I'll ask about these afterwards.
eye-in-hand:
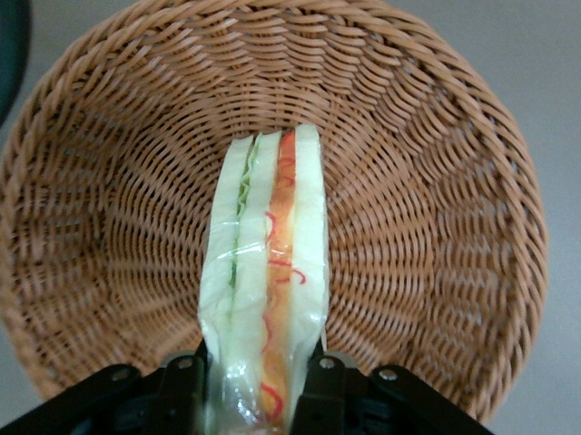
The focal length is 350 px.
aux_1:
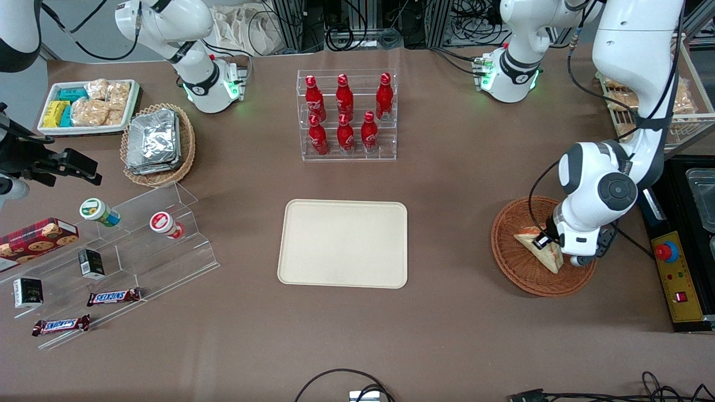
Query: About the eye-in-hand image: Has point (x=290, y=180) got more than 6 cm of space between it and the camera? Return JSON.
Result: {"result": true}
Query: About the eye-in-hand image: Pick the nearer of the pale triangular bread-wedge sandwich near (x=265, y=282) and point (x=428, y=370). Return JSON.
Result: {"result": "pale triangular bread-wedge sandwich near (x=265, y=282)"}
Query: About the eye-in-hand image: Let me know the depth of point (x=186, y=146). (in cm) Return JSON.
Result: {"result_cm": 21.2}
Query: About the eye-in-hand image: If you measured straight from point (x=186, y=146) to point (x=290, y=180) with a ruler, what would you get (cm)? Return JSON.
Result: {"result_cm": 9.1}
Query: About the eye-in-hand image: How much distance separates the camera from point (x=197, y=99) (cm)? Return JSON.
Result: {"result_cm": 20.6}
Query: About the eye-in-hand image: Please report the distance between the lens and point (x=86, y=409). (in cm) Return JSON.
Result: {"result_cm": 9.4}
